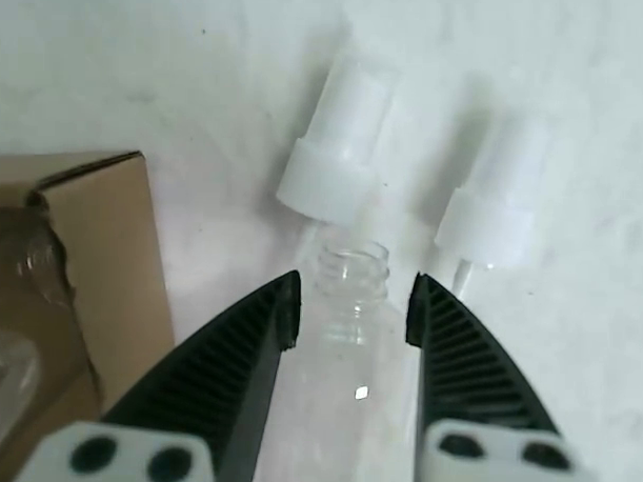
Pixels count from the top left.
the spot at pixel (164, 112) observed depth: 15.0 cm
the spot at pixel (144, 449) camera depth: 7.5 cm
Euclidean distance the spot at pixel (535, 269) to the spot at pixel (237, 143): 10.7 cm
